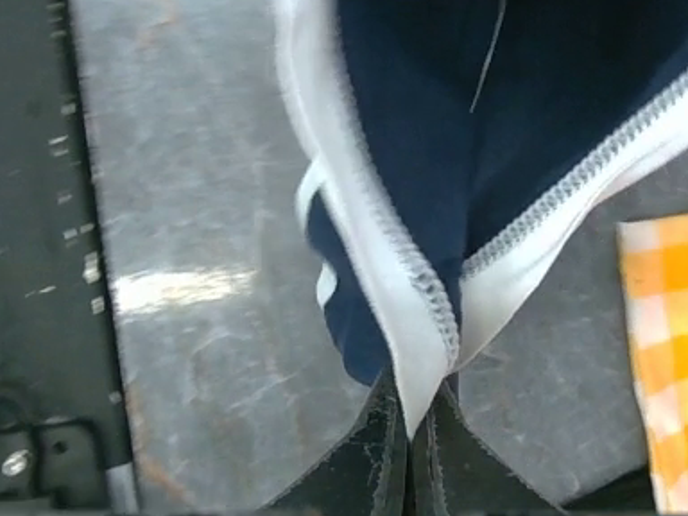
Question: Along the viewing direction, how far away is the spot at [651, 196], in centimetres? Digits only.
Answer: 34.8

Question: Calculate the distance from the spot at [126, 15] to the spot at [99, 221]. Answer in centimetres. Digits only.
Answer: 9.3

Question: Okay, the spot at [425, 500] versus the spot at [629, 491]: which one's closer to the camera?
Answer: spot at [425, 500]

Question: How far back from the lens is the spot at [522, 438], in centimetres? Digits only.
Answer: 36.1

